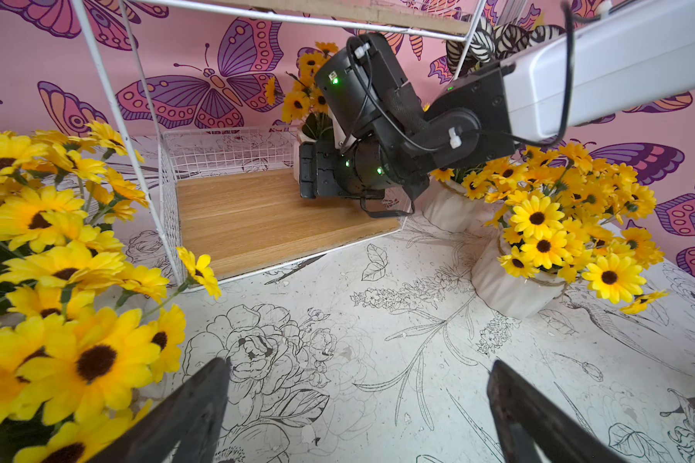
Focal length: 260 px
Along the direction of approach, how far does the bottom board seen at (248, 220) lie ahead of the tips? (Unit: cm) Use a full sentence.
The gripper's remaining advance to be level with the bottom board seen at (248, 220) is 25.5 cm.
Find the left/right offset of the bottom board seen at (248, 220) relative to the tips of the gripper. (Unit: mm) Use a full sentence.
To be in line with the bottom board seen at (248, 220), the fingertips should slide 149 mm left.
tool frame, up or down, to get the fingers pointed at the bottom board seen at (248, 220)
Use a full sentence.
To aim directly at the bottom board seen at (248, 220), the end effector must shift, in its own frame, down.
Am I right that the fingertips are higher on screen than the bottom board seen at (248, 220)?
No.
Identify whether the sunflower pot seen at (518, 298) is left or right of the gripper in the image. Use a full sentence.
The sunflower pot seen at (518, 298) lies to the gripper's right.
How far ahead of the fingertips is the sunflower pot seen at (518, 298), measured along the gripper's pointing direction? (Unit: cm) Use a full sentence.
Ignoring sideways offset, the sunflower pot seen at (518, 298) is ahead of the fingertips along the gripper's axis by 17.3 cm.
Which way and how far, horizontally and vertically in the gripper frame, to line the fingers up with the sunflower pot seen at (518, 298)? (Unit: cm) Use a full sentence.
To line the gripper up with the sunflower pot seen at (518, 298) in its own frame, it should move 18.7 cm right and 11.9 cm down.
